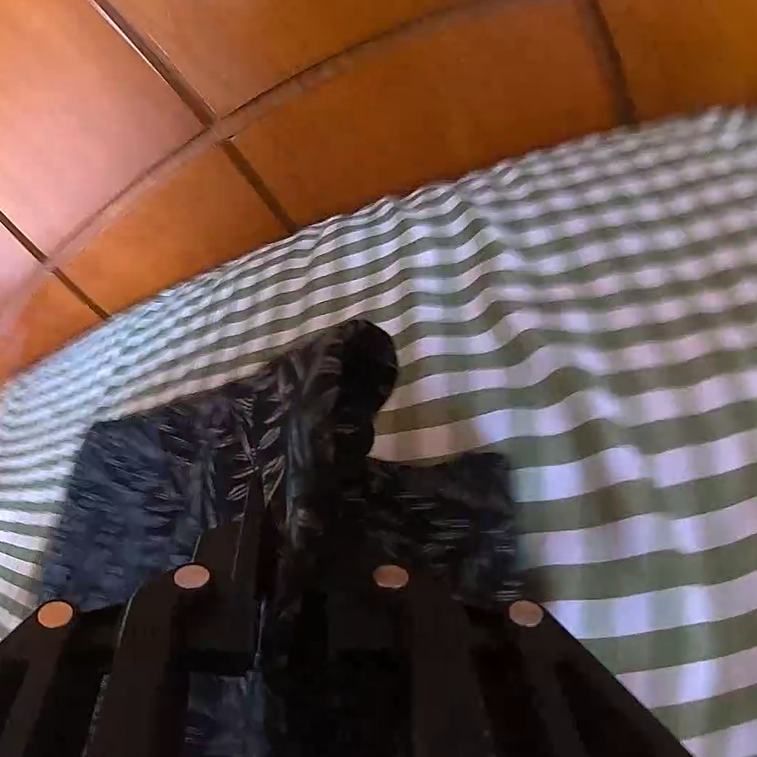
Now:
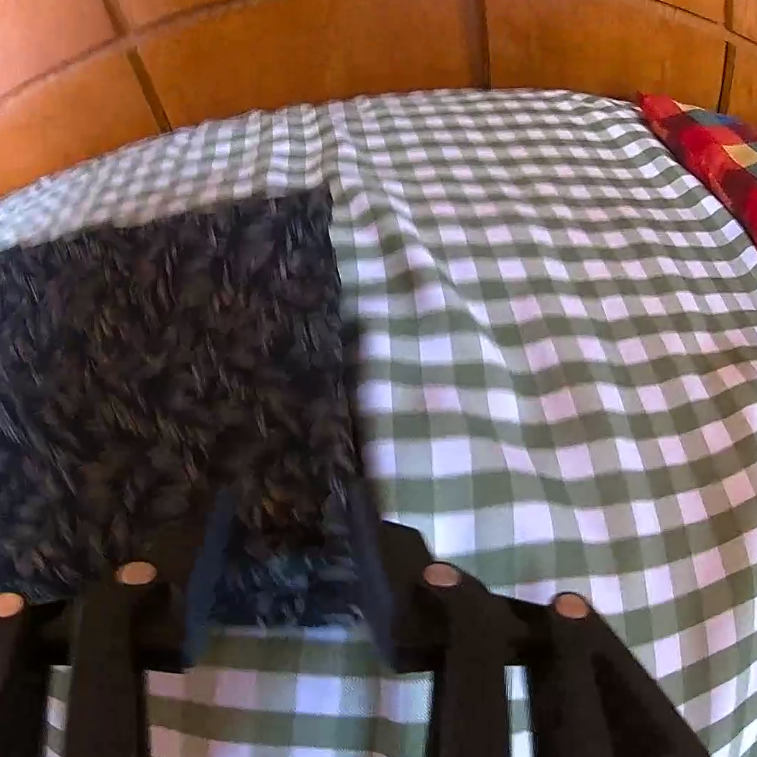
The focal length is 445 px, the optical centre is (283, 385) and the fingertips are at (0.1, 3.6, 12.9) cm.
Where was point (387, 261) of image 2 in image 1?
[587, 469]
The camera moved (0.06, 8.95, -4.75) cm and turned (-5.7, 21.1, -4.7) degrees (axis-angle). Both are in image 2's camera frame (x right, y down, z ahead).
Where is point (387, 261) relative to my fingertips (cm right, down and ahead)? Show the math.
In image 1: (587, 469)
Lens distortion: too large to triangulate
Depth ≈ 22.4 cm
Right of the camera ≈ 5.5 cm
Down from the camera ≈ -6.6 cm
Offset = (right, down, depth) - fingertips = (5.5, -6.6, 22.4) - (0.1, 3.6, 12.9) = (5.4, -10.2, 9.5) cm
Between the fingers? no
